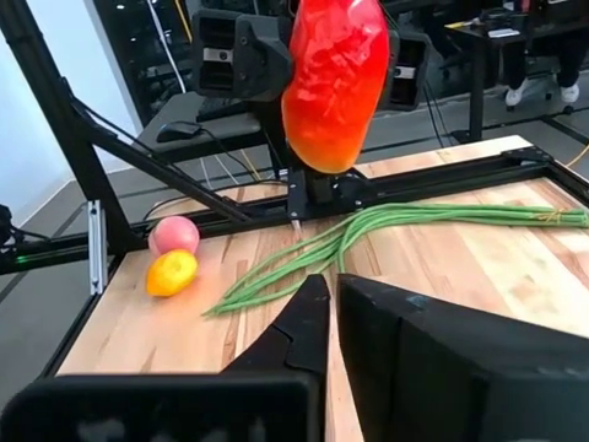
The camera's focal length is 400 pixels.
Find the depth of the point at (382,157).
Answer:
Roughly 284.9 centimeters from the viewpoint.
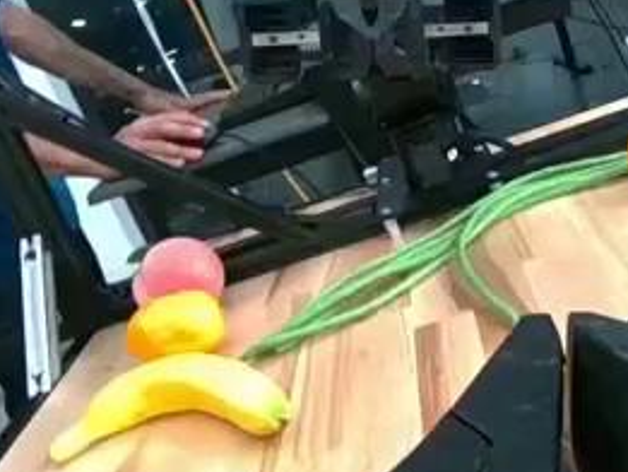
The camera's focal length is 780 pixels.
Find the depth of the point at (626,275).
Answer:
Roughly 49.3 centimeters from the viewpoint.
